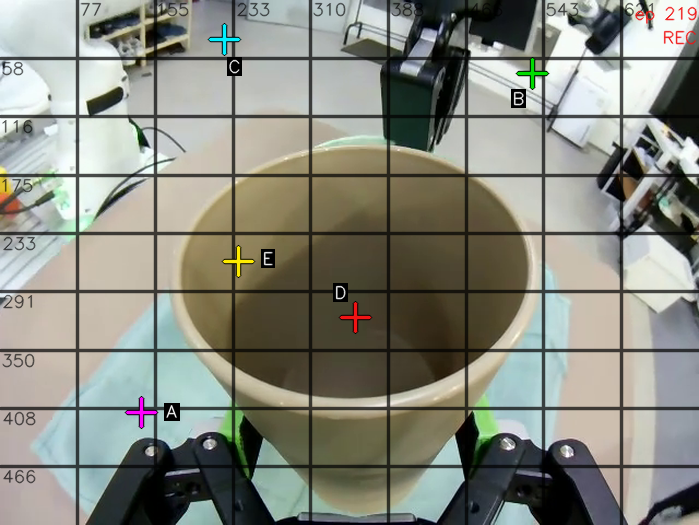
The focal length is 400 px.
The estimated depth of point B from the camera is 10 feet.
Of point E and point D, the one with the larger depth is point D.
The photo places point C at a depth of 10 feet.
